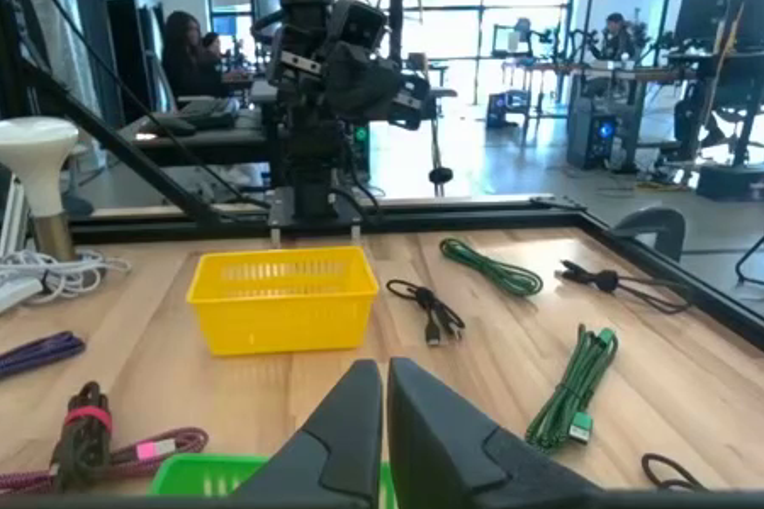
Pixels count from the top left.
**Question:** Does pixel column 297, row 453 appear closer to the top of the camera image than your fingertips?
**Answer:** No

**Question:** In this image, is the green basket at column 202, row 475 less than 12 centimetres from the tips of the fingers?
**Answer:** No

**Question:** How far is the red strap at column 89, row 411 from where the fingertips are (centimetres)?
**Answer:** About 28.4 centimetres

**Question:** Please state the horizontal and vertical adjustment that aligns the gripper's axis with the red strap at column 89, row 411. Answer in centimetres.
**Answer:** 16.0 centimetres to the left, 13.4 centimetres down

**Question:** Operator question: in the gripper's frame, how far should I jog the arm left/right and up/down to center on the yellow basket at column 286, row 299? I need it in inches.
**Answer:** 1.8 inches to the left, 4.1 inches down

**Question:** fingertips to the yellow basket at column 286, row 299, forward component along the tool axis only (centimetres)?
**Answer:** About 30.2 centimetres

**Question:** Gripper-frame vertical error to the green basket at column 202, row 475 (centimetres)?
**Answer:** 11.7 centimetres down

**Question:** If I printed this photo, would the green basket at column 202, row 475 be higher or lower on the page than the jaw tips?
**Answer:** Lower

